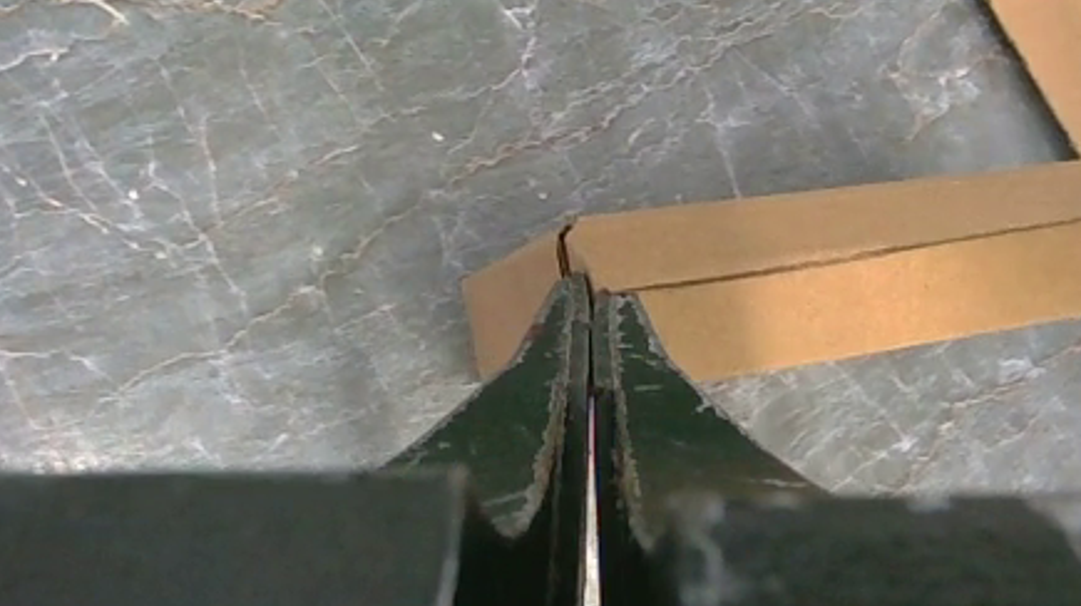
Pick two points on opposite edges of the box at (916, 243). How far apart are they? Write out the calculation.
True span ≈ 2.9 cm
Endpoints: (909, 178), (928, 341)
Span in pixels = sqrt((928 - 909)^2 + (341 - 178)^2) = 164 px
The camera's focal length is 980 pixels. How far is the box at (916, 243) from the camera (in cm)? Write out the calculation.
Depth = focal length * true span / span in pixels = 980 * 2.9 / 164 = 17.3 cm
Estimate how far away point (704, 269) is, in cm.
14.6
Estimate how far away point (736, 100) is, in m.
0.264
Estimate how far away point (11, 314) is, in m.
0.202
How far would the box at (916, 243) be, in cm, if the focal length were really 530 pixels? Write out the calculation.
Depth = focal length * true span / span in pixels = 530 * 2.9 / 164 = 9.4 cm
